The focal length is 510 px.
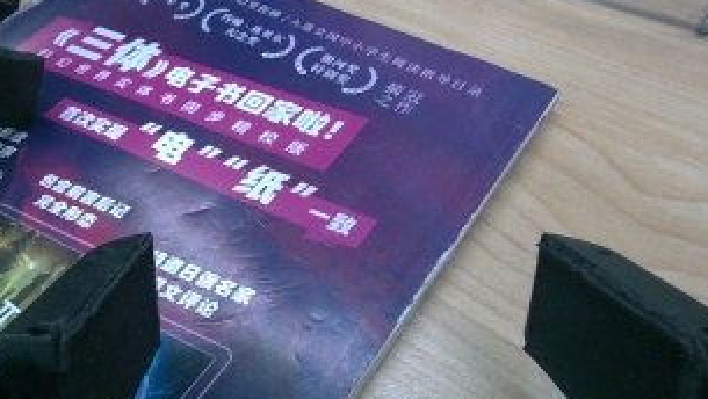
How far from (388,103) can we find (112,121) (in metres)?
0.086

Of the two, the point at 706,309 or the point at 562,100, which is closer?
the point at 706,309

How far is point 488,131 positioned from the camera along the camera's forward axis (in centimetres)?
14.7

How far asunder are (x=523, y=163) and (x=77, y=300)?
124 millimetres

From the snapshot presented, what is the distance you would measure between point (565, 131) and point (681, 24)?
0.208 feet

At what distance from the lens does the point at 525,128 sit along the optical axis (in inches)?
5.78

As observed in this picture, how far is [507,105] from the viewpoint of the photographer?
152 mm

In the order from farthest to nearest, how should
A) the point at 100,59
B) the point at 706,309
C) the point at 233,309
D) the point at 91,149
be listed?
the point at 100,59, the point at 91,149, the point at 233,309, the point at 706,309

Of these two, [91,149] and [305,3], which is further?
[305,3]

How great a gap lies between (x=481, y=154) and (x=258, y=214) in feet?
0.205

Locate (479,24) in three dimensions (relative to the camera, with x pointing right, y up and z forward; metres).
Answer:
(0.044, 0.062, 0.188)

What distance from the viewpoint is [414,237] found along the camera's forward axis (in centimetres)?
12.8

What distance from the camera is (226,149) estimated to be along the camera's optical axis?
0.145 m

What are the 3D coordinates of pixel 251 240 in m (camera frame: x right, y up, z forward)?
(-0.027, -0.011, 0.128)

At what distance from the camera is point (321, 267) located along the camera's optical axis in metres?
0.123

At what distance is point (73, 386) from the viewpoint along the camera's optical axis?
0.192 feet

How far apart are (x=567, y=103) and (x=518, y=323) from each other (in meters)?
0.076

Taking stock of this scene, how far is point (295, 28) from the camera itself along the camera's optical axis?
0.578ft

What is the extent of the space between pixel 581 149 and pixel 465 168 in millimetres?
38

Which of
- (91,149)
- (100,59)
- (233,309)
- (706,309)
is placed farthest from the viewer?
(100,59)

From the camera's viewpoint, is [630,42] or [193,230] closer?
[193,230]

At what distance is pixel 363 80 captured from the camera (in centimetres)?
16.0

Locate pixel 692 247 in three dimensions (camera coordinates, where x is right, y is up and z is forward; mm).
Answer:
(83, -12, 133)
